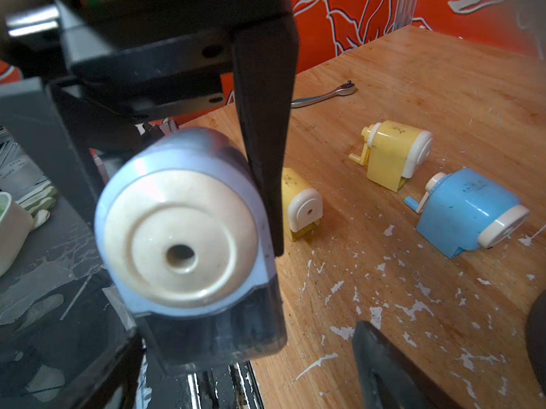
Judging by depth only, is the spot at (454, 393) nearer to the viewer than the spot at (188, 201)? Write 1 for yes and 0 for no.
0
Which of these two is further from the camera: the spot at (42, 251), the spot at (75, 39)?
The spot at (42, 251) is the farther one.
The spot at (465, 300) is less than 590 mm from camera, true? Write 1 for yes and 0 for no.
1
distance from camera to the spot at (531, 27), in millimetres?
545 mm.
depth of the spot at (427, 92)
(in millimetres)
Maybe 531 mm.
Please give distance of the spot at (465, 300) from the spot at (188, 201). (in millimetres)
Close to 337 mm.
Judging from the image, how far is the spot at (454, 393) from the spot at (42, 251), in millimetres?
Roughly 627 mm.
